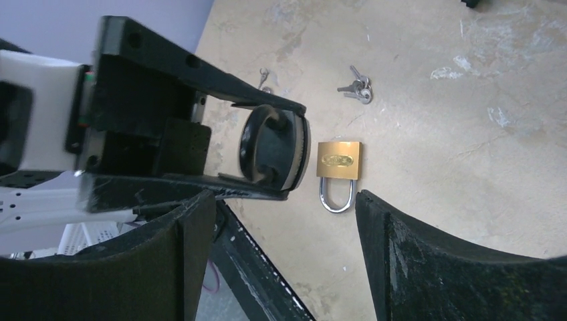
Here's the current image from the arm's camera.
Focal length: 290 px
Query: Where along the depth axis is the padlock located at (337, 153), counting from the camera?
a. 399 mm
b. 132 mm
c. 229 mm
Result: a
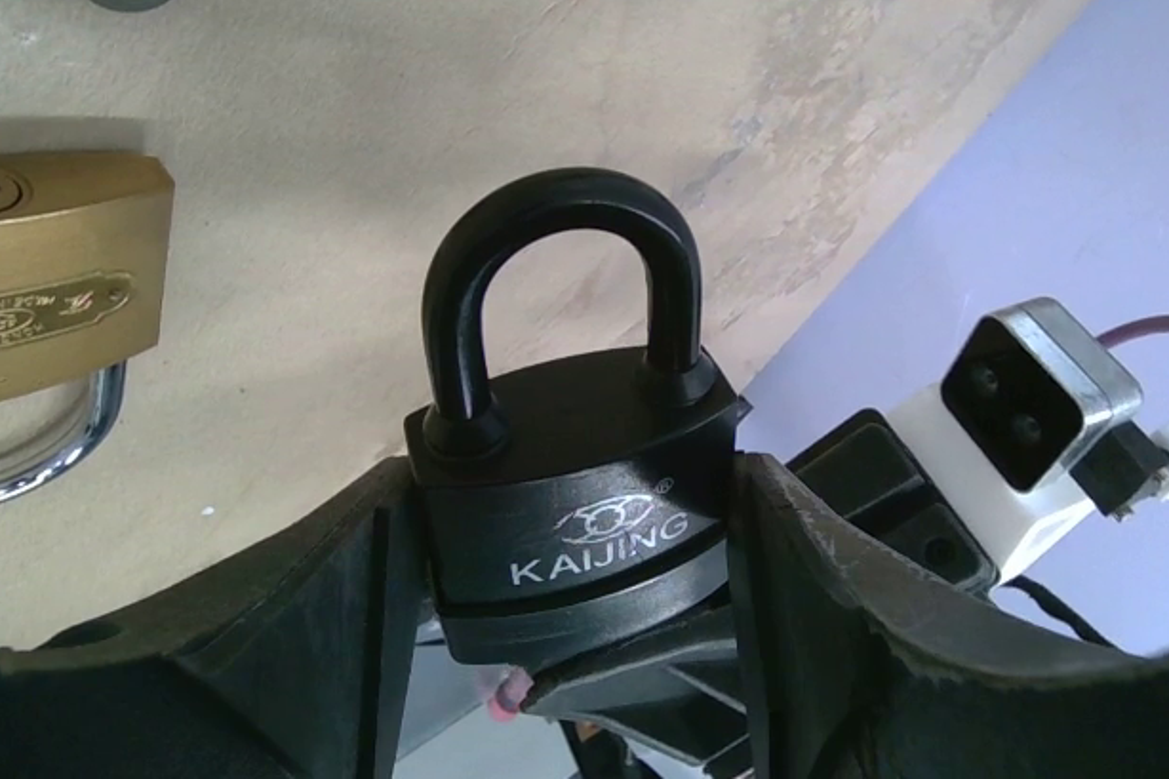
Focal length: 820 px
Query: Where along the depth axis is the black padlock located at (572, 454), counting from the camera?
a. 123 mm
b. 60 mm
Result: a
